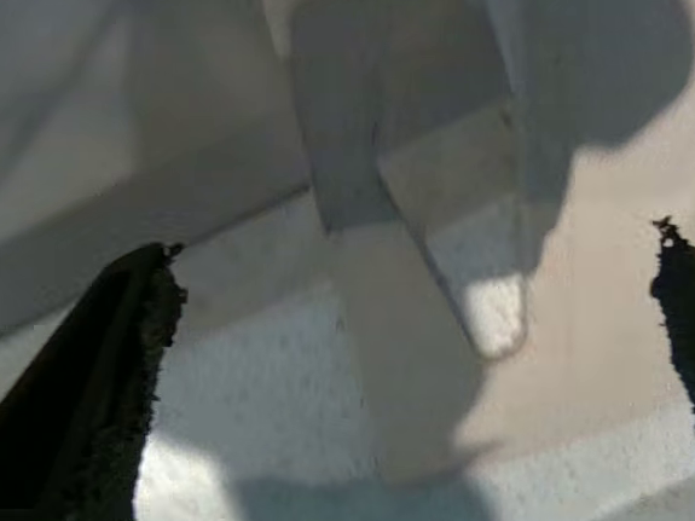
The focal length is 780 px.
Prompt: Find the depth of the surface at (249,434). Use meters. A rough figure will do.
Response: ~0.22 m

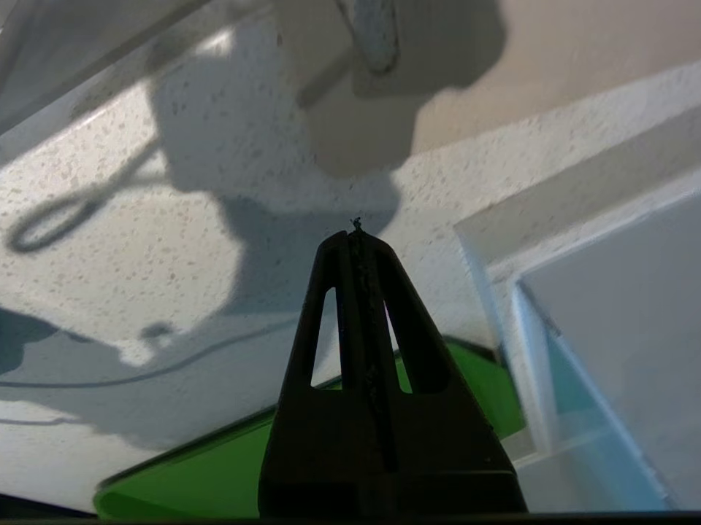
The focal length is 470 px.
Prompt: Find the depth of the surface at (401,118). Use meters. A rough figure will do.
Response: ~0.24 m

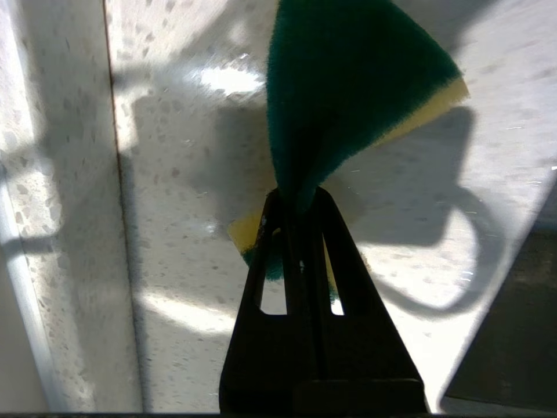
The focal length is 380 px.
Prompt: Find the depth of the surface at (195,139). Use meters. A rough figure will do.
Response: ~0.16 m

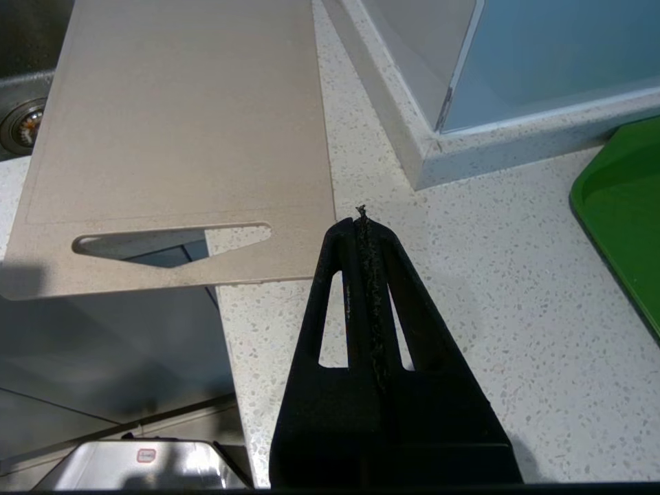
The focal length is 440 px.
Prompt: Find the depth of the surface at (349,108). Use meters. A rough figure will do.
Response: ~0.40 m

